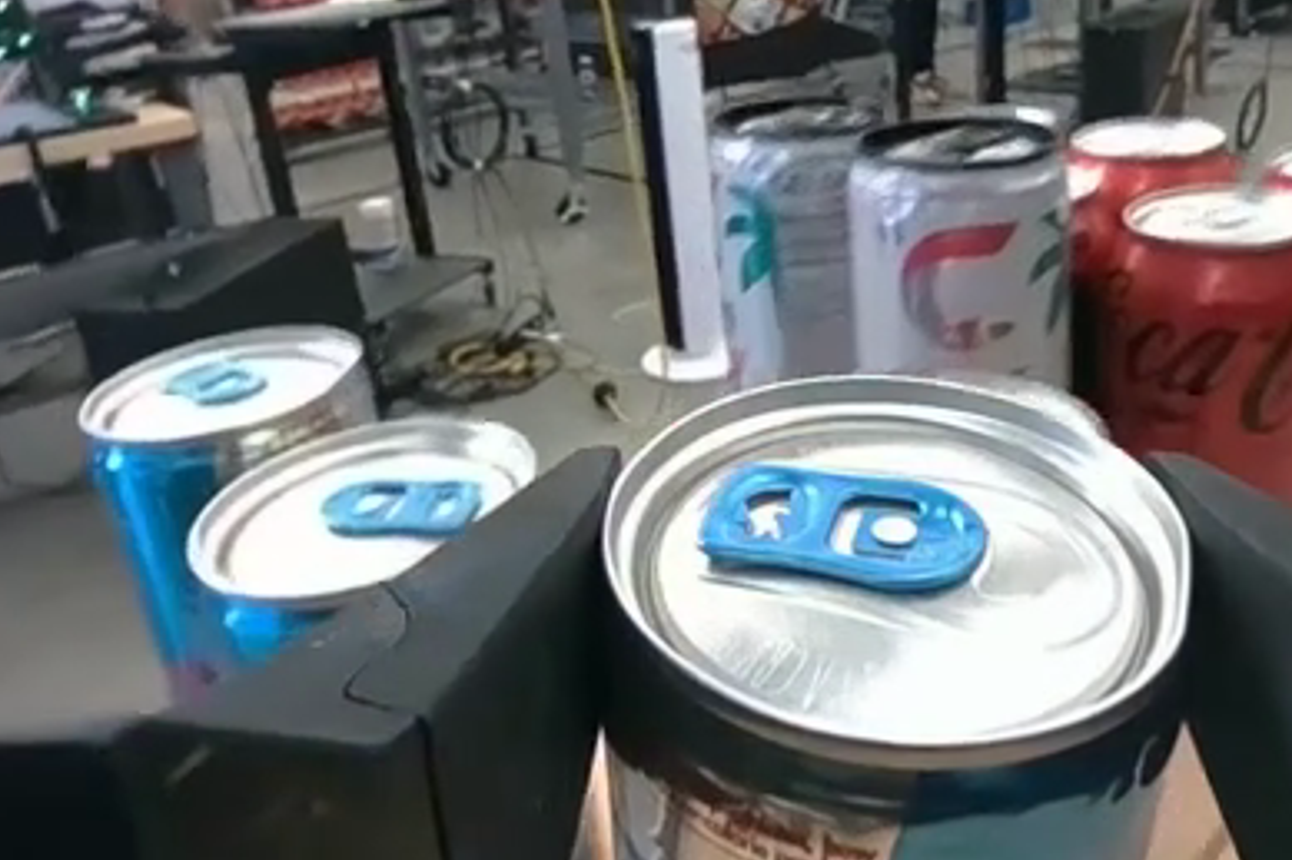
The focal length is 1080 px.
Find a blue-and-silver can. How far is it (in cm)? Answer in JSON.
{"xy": [898, 576], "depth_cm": 8.6}
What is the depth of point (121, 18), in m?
2.673
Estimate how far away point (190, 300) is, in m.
2.038
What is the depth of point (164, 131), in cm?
238.9
